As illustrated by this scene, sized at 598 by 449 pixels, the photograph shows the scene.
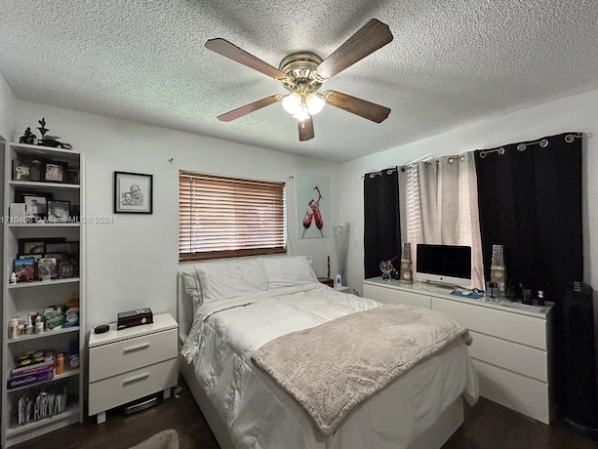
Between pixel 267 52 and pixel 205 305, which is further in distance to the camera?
pixel 205 305

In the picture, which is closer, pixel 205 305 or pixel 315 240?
pixel 205 305

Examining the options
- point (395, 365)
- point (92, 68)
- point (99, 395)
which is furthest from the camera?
point (99, 395)

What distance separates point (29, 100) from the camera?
6.67 ft

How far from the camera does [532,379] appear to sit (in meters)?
1.96

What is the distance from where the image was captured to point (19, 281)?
1.85 metres

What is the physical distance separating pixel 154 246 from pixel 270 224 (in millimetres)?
1351

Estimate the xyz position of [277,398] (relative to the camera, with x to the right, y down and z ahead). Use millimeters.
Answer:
(-96, 781, 1195)

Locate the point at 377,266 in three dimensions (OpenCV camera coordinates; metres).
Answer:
(1.02, 0.55, 3.43)

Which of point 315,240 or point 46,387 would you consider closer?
point 46,387

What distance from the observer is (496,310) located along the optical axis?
2126 mm

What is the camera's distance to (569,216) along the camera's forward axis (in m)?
2.01

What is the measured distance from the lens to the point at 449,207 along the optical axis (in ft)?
9.05

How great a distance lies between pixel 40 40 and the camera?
1.38m

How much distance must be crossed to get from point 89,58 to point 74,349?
2115mm

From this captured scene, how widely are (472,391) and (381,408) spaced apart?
39.0 inches

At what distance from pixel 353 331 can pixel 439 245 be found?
1.71 m

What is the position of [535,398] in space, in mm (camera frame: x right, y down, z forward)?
(1739, 1280, 1946)

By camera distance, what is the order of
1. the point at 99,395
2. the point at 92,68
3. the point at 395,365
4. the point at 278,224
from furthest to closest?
1. the point at 278,224
2. the point at 99,395
3. the point at 92,68
4. the point at 395,365

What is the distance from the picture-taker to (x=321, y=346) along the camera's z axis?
1.43 meters

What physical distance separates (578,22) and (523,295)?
6.12 ft

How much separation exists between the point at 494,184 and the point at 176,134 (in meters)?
3.13

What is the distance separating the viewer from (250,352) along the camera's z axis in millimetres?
1512
